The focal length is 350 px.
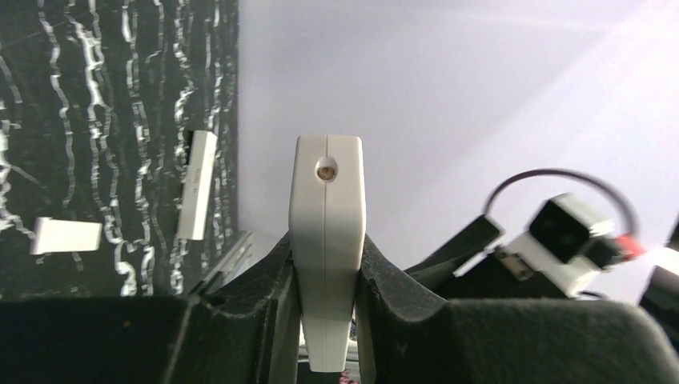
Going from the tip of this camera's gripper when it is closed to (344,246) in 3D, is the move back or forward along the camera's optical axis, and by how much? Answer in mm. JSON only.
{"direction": "back", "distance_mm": 55}

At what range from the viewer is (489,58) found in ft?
2.26

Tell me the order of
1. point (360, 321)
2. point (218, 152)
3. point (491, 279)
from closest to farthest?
point (360, 321) < point (491, 279) < point (218, 152)

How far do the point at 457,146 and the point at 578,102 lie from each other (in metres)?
0.25

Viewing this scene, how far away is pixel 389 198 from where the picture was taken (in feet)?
2.55

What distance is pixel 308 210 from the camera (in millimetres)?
90

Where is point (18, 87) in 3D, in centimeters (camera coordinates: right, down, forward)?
(-20.6, -7.1, 22.4)

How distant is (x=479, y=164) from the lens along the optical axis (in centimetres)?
74.2

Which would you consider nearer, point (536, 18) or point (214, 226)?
point (214, 226)

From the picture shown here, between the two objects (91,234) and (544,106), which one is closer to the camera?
(91,234)

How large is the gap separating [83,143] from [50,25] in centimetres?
8.8

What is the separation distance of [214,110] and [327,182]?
51.9 cm

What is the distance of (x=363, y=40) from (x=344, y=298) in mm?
687

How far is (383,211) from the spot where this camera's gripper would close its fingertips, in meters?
0.65

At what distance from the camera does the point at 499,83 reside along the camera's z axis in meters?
0.70

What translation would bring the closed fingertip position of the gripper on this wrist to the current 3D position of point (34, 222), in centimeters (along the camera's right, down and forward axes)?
(-21.0, 0.1, 9.3)

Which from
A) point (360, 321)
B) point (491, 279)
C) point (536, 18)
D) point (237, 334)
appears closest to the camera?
point (237, 334)

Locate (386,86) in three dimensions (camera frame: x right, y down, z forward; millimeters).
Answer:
(110, -226, 719)

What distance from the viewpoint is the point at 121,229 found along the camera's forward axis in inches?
13.40

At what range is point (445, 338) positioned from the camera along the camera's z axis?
0.123 ft

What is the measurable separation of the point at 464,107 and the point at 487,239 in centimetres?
51.5

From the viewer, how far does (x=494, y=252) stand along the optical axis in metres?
0.29

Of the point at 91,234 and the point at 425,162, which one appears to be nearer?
the point at 91,234

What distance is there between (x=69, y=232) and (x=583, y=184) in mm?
878

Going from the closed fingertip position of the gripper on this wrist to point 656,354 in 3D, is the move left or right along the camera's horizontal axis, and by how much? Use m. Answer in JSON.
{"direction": "right", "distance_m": 0.031}

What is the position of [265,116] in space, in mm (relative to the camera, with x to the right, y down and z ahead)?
(-148, -172, 756)

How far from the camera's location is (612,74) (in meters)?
0.67
